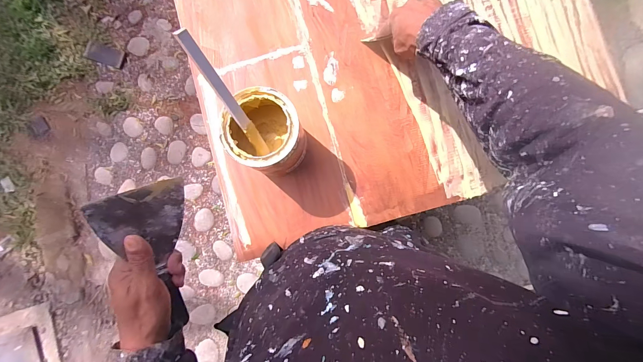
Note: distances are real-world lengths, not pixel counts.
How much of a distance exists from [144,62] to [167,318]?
1.76 m

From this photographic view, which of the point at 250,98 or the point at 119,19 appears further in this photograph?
the point at 119,19

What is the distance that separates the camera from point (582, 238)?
188mm

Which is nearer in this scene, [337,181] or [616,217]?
[616,217]

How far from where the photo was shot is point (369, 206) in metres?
0.51

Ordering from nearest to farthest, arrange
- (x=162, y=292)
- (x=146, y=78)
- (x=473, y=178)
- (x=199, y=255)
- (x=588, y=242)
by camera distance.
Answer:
1. (x=588, y=242)
2. (x=162, y=292)
3. (x=473, y=178)
4. (x=199, y=255)
5. (x=146, y=78)

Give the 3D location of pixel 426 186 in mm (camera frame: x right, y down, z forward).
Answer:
(182, 9, 505)

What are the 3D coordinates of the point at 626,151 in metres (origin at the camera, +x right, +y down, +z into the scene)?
(0.223, -0.022, 0.212)

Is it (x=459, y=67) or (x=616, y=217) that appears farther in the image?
(x=459, y=67)

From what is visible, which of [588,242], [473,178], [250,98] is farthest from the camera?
[473,178]

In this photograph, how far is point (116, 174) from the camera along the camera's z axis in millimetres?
1571

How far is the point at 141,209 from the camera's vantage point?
32.6cm

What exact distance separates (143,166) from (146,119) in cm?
26.4

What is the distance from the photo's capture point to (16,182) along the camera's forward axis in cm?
162.3

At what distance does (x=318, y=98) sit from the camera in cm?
52.6

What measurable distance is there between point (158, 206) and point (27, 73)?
7.175 feet

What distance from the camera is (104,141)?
1609mm

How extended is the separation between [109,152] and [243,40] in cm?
146.2

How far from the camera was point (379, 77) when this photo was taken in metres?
0.53

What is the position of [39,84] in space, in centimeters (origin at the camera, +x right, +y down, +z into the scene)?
(-163.7, -56.3, 169.0)

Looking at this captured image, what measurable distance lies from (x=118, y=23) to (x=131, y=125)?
2.037 feet

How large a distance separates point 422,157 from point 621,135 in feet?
0.97

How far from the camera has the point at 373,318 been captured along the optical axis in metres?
0.20
